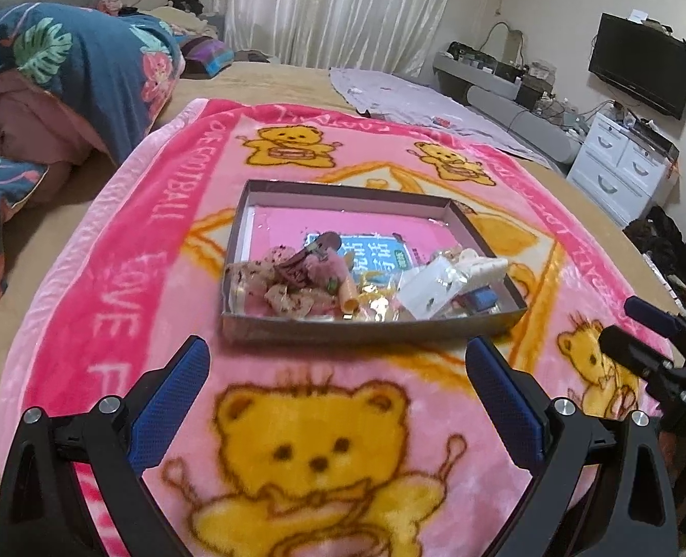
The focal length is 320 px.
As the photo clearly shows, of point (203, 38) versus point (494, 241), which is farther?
point (203, 38)

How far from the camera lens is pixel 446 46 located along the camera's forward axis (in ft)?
7.649

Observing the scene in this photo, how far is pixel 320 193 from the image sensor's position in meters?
0.412

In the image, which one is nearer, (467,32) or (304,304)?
(304,304)

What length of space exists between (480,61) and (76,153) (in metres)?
3.150

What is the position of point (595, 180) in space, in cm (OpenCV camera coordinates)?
(138.8, -49.6, 125.8)

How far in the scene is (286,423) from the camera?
20.9 cm

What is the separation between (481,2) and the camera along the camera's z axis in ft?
6.427

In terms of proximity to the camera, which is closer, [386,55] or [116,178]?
[116,178]

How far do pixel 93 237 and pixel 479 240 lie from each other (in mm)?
494

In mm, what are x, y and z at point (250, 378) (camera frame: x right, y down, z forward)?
(-71, 79, 231)

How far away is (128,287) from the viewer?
0.266 meters

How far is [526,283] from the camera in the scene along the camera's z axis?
0.396 m

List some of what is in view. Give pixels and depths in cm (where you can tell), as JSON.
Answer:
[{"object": "clear sleeve", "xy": [426, 289]}, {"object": "coiled orange hair tie", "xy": [347, 293]}, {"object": "rumpled dark blue floral quilt", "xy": [79, 60]}, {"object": "small blue block", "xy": [482, 297], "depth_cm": 31.6}, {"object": "white drawer chest", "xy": [623, 167]}, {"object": "pink floor", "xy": [212, 303], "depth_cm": 27.8}]

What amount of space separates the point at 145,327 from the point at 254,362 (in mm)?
105

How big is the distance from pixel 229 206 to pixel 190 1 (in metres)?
2.546

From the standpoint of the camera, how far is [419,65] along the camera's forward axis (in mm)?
2430

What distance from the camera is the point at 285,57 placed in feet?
7.036
